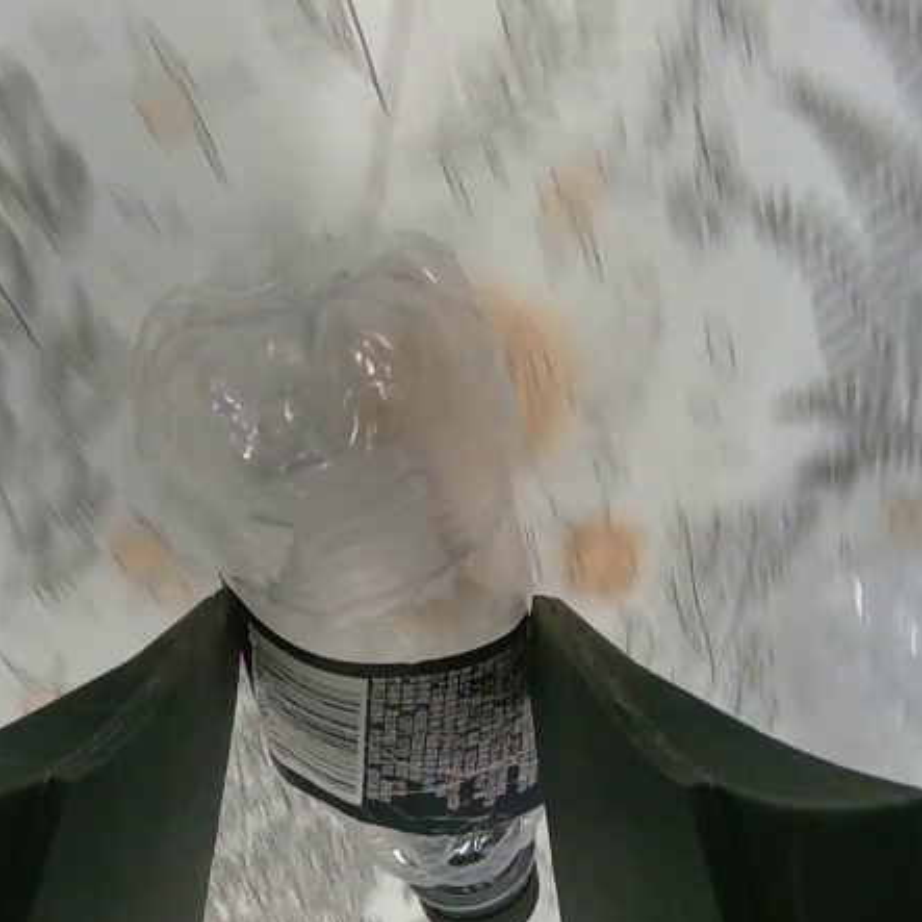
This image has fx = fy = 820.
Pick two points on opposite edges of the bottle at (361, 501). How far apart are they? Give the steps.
Actual size ~ 15.2 cm
Edge pixels: (263, 265), (531, 909)
Size in pixels = sqrt((531 - 263)**2 + (909 - 265)**2) = 698 px
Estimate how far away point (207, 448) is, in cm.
13.3
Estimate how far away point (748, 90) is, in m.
0.15
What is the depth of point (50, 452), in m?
0.17
